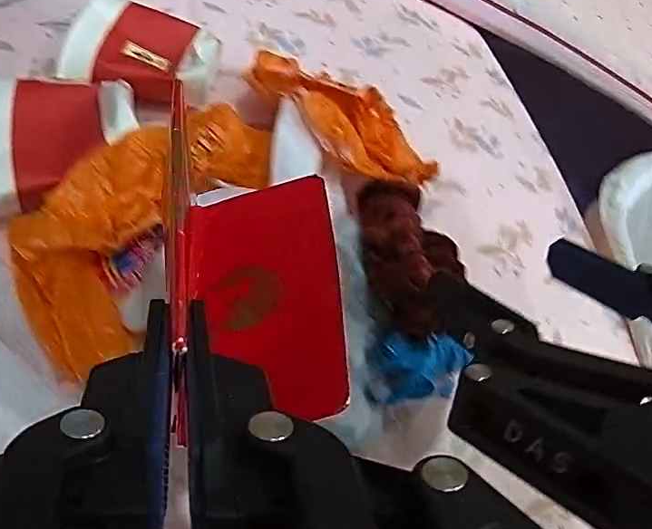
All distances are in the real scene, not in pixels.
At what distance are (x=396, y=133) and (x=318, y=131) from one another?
0.188ft

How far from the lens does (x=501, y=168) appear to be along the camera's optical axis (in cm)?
38.6

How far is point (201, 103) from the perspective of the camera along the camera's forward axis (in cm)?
30.9

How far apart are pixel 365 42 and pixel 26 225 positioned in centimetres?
31.6

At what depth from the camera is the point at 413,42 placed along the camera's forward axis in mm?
448

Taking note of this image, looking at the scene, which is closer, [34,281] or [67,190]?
[34,281]

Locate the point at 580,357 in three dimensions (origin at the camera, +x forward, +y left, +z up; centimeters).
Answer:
(14.8, -7.4, -2.8)

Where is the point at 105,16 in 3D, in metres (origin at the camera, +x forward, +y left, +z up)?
(0.288, 0.127, 0.147)

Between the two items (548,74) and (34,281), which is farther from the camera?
(548,74)

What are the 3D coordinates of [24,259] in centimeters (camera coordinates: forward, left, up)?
(19.7, 11.7, -0.1)

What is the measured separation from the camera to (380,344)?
0.264 metres

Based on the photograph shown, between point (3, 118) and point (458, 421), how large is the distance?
0.803ft

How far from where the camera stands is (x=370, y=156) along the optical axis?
27.8cm

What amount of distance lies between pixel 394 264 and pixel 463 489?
17.7 centimetres

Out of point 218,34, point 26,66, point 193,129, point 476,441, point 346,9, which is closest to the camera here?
point 476,441

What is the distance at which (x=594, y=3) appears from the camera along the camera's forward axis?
585mm

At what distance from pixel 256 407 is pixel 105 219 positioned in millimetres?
163

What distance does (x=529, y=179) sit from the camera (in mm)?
389

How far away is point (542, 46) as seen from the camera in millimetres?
501

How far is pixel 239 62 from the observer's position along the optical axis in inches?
14.19

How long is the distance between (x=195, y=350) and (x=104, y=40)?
0.812ft

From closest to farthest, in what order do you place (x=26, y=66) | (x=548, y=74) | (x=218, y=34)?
(x=26, y=66), (x=218, y=34), (x=548, y=74)
